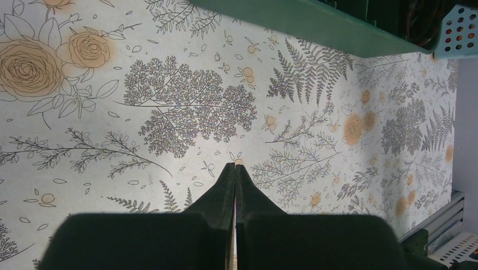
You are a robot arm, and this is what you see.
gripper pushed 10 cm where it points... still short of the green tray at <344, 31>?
yes

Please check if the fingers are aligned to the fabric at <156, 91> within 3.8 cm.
no

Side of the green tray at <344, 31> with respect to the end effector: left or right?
right

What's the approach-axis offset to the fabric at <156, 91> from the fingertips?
Approximately 8.3 cm.

